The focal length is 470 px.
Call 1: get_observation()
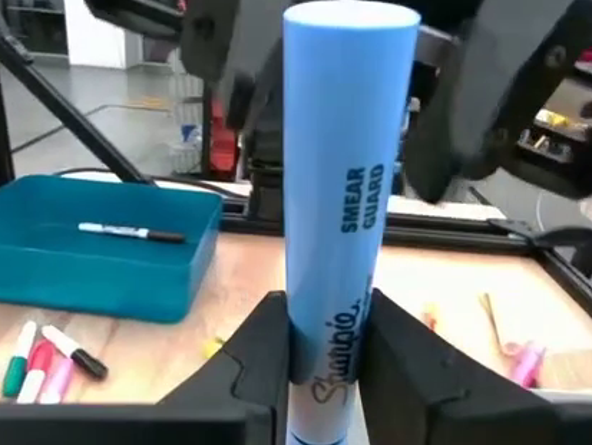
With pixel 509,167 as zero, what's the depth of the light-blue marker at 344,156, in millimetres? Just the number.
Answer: -96
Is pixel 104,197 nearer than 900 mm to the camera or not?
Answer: yes
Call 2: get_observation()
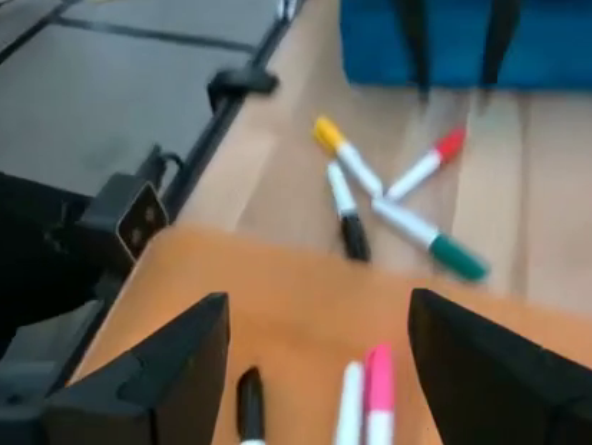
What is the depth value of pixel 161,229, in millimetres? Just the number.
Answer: 302
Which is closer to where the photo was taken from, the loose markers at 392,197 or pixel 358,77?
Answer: loose markers at 392,197
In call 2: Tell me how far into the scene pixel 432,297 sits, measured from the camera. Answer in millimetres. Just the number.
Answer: 102
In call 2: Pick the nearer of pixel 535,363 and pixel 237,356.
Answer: pixel 535,363
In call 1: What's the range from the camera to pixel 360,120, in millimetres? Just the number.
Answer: 66
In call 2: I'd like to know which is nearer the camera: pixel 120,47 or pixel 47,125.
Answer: pixel 47,125
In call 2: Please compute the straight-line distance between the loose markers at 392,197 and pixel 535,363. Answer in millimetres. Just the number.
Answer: 263
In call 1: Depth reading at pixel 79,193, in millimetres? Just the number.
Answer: 539
